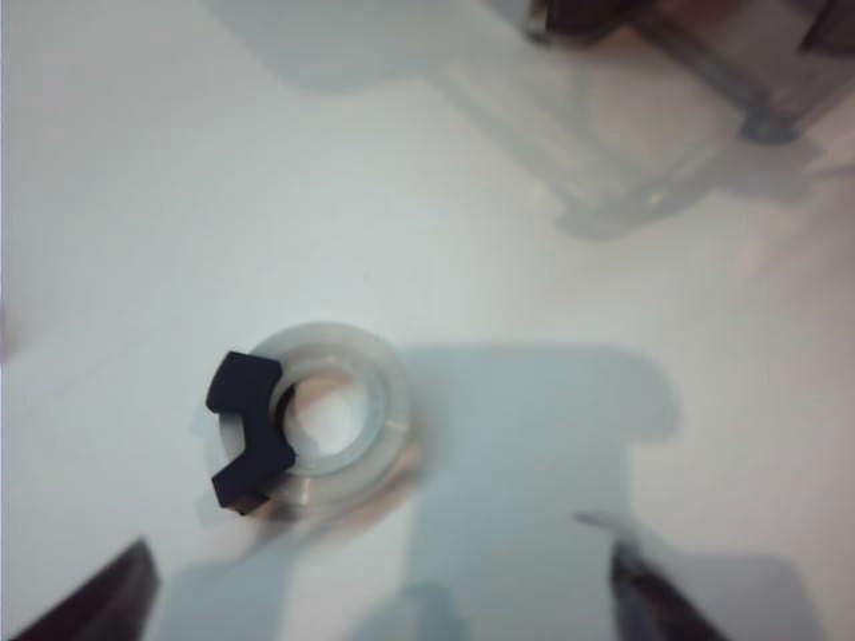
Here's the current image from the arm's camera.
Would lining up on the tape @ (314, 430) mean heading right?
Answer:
no
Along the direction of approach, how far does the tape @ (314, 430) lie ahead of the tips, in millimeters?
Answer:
68 mm
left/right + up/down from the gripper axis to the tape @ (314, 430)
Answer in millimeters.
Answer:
26 mm to the left, then 29 mm down
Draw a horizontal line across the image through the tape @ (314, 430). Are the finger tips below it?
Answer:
yes
